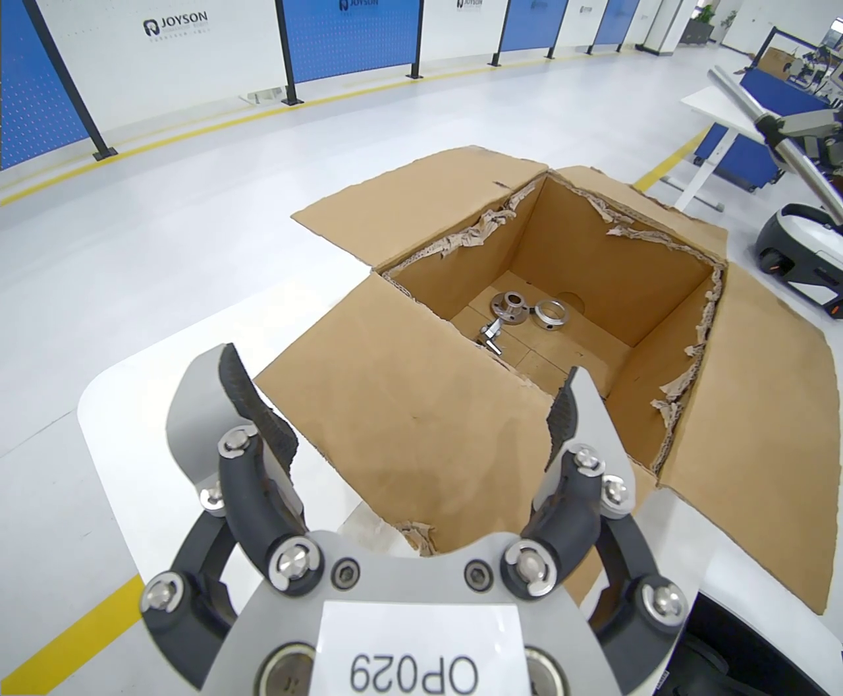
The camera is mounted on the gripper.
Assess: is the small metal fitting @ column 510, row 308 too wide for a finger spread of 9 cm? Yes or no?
no
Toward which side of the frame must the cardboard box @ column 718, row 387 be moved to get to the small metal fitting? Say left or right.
left
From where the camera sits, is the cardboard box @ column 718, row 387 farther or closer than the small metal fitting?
closer
